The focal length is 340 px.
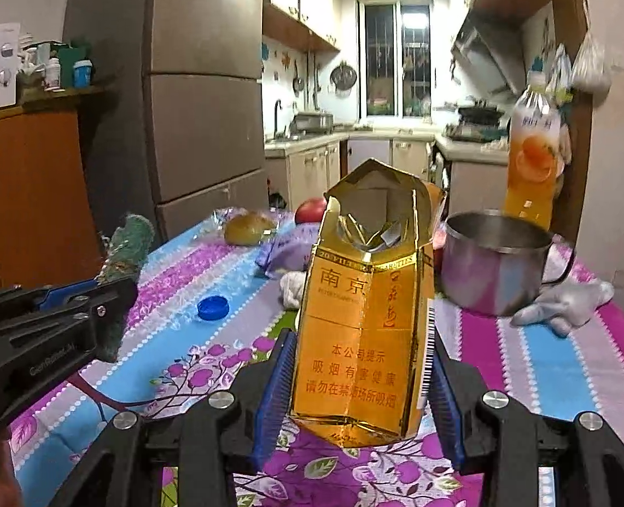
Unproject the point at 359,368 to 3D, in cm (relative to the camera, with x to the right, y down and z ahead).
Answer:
(1.6, 4.0, 11.1)

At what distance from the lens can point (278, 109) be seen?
8.545ft

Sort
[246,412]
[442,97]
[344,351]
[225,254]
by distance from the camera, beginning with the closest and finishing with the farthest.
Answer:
[246,412], [344,351], [225,254], [442,97]

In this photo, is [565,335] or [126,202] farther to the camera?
[126,202]

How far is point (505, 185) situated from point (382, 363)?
1.573 m

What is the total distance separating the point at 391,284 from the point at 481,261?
26.8 centimetres

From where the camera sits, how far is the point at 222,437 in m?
0.070

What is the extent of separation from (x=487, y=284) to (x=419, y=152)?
268.0 centimetres

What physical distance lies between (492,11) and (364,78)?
6.106 feet

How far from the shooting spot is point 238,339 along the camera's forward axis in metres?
0.349

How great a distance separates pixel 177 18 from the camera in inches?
27.82

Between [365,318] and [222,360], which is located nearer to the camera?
[365,318]

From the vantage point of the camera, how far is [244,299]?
16.65 inches

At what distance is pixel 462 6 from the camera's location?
155.6cm

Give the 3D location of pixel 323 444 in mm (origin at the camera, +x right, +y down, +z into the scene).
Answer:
(5, 142, 223)

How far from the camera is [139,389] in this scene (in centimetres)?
27.8

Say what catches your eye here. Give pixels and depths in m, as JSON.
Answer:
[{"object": "torn-open gold cigarette carton", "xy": [367, 309], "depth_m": 0.117}, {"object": "cloth", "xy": [127, 239], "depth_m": 0.189}]

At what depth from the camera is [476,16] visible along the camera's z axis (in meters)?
1.526
